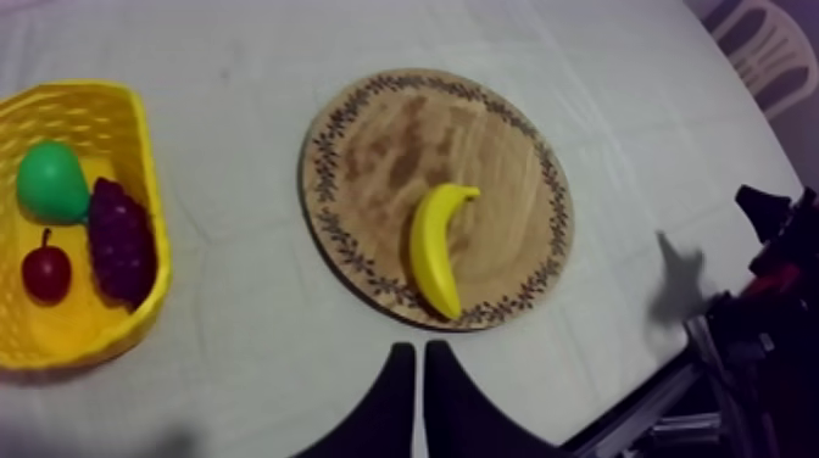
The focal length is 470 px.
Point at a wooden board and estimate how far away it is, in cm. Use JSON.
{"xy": [416, 129], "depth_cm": 54.2}
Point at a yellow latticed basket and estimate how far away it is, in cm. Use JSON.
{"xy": [83, 113], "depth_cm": 34.9}
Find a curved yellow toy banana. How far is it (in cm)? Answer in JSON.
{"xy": [445, 197], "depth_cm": 48.4}
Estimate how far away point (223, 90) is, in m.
0.489
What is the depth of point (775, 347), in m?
0.451
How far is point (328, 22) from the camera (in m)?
0.575
